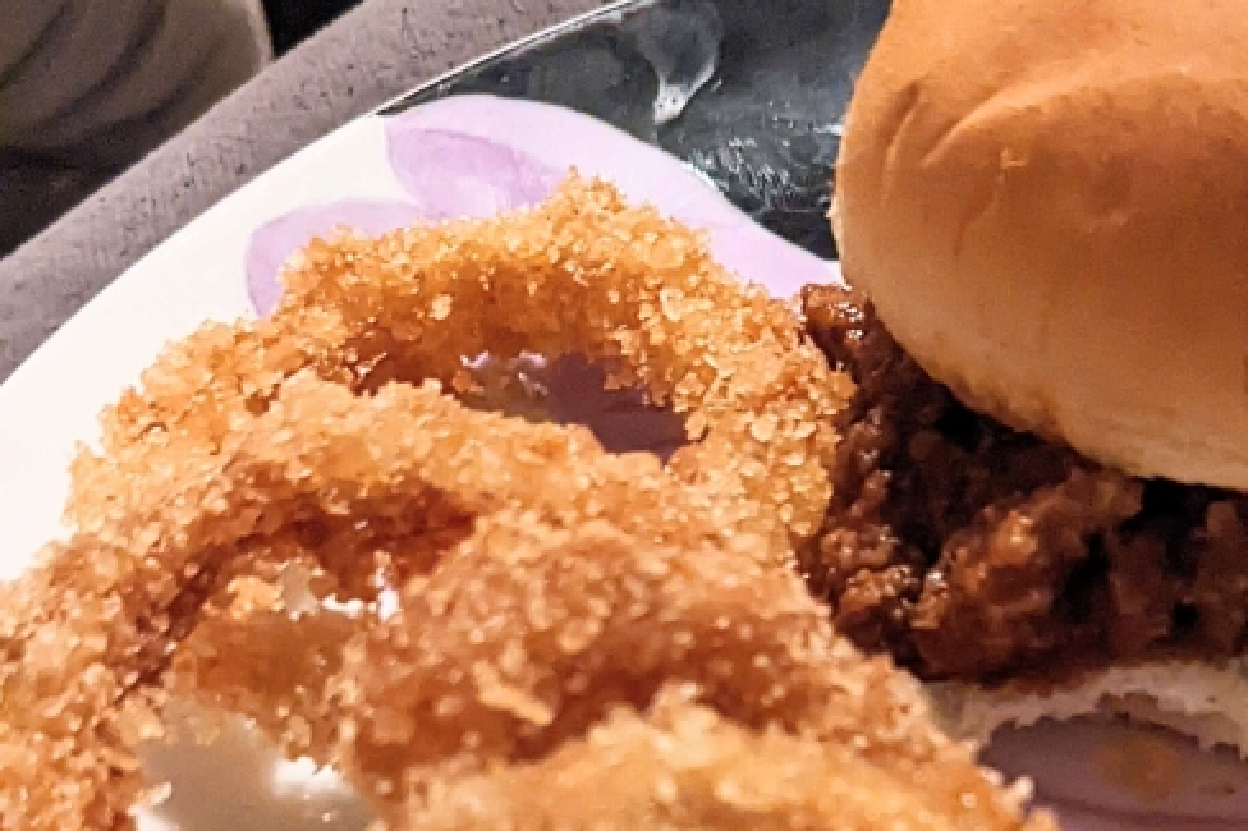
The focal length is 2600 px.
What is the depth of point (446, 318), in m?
0.24
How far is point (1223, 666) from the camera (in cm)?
21.6
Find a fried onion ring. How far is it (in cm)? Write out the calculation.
Position in the image: (522, 310)
Endpoints: (170, 349), (845, 379)
Size in the image = √((845 − 170)² + (379 − 349)²) = 676 px
True size ≈ 6.2 cm
Distance = focal length × true size / size in the image = 2600 × 6.2 / 676 = 23.8 cm
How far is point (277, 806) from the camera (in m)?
0.22
